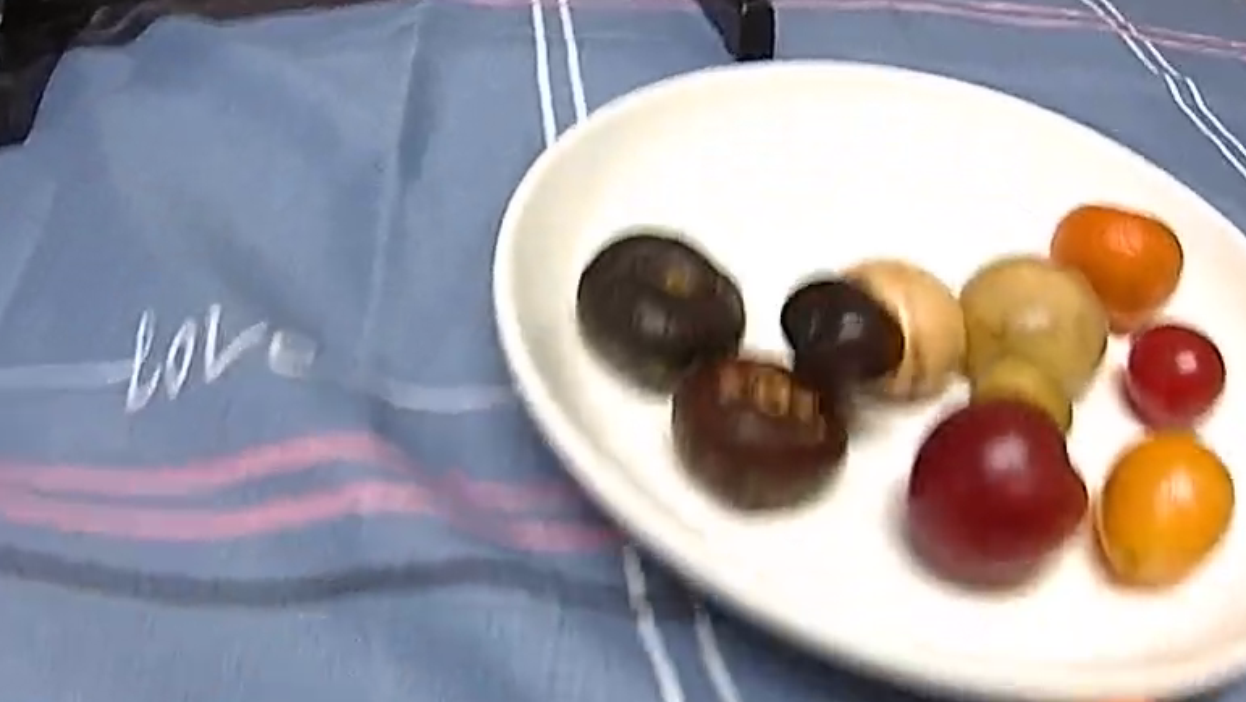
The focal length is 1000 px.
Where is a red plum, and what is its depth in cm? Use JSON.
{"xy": [994, 492], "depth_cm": 20.6}
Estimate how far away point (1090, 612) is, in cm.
22.4
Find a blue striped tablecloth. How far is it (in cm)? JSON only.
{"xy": [5, 610], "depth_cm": 19.7}
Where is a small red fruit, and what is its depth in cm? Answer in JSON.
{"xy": [1174, 374], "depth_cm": 25.6}
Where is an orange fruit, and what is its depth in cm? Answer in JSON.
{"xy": [1164, 505], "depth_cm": 21.3}
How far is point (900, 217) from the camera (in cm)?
32.3
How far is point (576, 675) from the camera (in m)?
0.199
